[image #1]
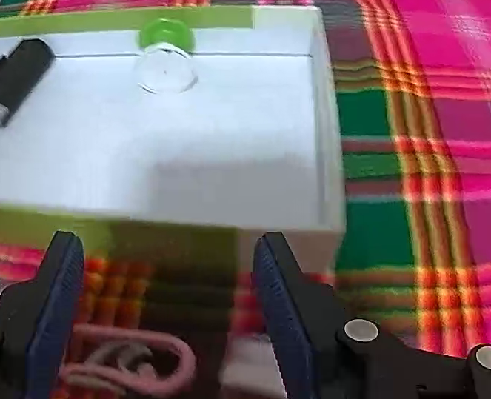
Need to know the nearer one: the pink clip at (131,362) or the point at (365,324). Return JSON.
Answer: {"estimate": "point at (365,324)"}
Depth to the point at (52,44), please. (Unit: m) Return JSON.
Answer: {"estimate_m": 0.265}
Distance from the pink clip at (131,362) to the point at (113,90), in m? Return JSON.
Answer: {"estimate_m": 0.164}
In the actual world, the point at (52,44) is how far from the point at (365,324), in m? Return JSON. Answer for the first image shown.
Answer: {"estimate_m": 0.264}
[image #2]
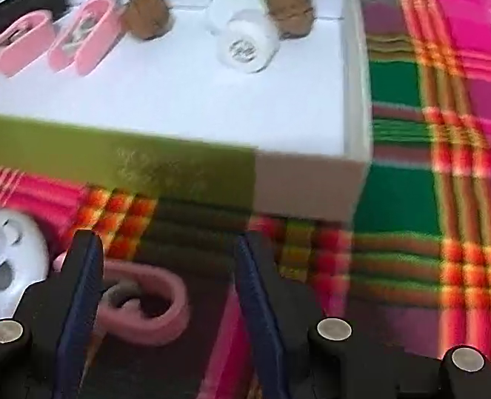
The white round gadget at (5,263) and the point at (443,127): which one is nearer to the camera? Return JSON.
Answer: {"estimate": "white round gadget at (5,263)"}
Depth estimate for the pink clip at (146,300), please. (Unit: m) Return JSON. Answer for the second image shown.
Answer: {"estimate_m": 0.141}
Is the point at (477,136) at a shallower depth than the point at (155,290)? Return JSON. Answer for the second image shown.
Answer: {"estimate": false}
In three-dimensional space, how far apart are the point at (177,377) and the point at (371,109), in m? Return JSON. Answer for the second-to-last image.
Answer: {"estimate_m": 0.170}
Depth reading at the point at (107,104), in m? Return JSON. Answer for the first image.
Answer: {"estimate_m": 0.248}
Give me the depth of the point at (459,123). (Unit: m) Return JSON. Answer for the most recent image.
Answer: {"estimate_m": 0.204}
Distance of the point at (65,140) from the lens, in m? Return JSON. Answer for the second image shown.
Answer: {"estimate_m": 0.158}
